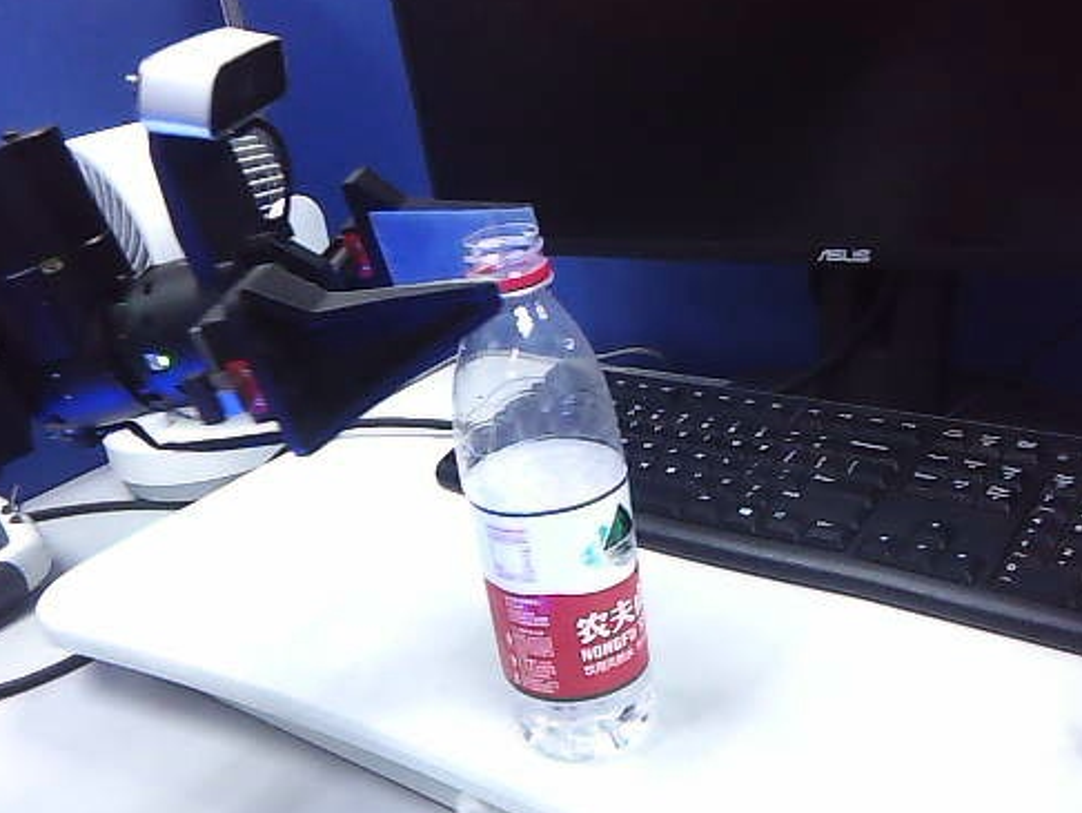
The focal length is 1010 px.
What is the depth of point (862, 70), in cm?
51.3
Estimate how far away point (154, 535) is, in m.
0.68
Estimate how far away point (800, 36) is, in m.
0.52
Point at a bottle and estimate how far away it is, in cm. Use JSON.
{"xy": [535, 419], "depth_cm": 35.4}
